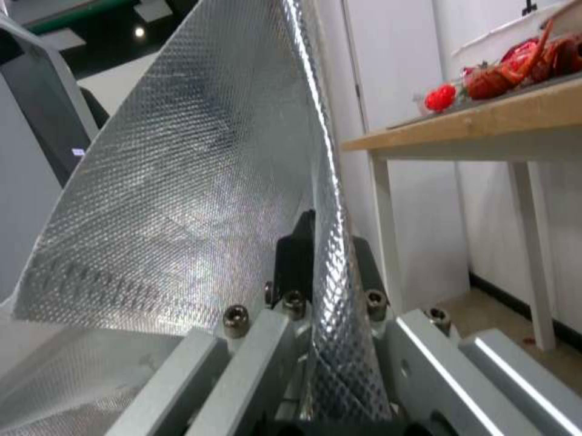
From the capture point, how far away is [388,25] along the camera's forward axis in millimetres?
1283

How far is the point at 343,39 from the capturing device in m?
1.309

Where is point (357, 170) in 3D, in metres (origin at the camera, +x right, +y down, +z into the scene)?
(0.316, -0.190, 1.442)

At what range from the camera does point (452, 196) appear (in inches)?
55.94

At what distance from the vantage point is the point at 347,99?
137.8 cm

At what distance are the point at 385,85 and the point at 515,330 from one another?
3.037 feet

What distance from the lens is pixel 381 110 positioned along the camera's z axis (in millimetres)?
1331

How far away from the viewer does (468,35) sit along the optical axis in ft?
3.757

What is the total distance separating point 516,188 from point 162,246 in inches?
44.52

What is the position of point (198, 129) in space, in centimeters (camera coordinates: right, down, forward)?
(-5.8, -4.3, 17.9)

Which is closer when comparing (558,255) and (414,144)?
(414,144)

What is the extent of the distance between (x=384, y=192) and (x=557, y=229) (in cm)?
59.5

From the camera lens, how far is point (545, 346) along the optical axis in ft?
3.373

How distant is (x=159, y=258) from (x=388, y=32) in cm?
137.3

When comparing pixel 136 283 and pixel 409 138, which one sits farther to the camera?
pixel 409 138

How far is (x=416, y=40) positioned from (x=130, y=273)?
1441mm

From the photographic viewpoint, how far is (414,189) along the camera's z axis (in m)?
1.393

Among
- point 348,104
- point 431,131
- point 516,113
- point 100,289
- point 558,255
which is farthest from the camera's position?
point 348,104

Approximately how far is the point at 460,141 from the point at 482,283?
1324 mm

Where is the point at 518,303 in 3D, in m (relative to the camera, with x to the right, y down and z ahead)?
(0.939, 0.253, 1.216)

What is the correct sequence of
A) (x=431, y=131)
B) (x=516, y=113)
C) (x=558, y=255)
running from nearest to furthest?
(x=516, y=113), (x=431, y=131), (x=558, y=255)

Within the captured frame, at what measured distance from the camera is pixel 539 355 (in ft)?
3.370

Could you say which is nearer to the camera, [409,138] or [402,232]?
[409,138]
